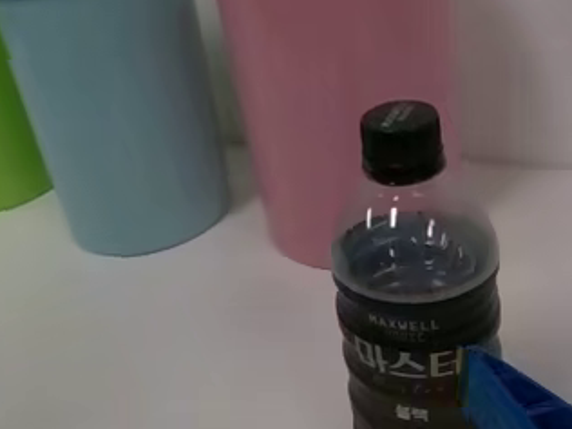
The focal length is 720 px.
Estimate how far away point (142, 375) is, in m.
0.45
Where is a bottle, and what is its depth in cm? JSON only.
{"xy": [415, 306], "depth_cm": 27.2}
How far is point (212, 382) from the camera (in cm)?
42.9
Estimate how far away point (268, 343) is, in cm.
45.1
